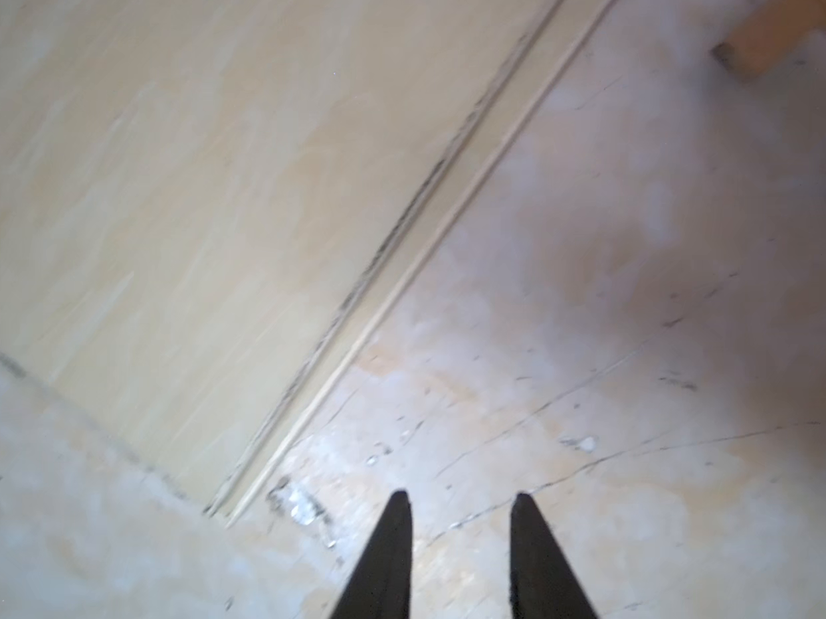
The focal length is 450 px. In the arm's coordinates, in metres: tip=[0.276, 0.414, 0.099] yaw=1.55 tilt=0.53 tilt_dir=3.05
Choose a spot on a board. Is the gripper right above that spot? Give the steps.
Board: at (154, 119)
Going straight down, the gripper lands at: (444, 415)
Gap right in the image ≈ -0.114 m
Gap up in the image ≈ 0.108 m
Image right, in the arm's axes = (cos(yaw), sin(yaw)) = (cos(1.55), sin(1.55)) = (0.021, 1.000)
Image up, in the arm's axes = (-sin(yaw), cos(yaw)) = (-1.000, 0.021)
Move = gap right * image right + gap up * image up = -0.114 * (0.021, 1.000) + 0.108 * (-1.000, 0.021) = (-0.110, -0.112) m
Goal = tip + move = (0.276, 0.414) + (-0.110, -0.112) = (0.166, 0.302) m
Length of the move = sqrt((-0.110)^2 + (-0.112)^2) = 0.157 m
Lined up (within 0.02 m)? 0.157 >= 0.02, so no
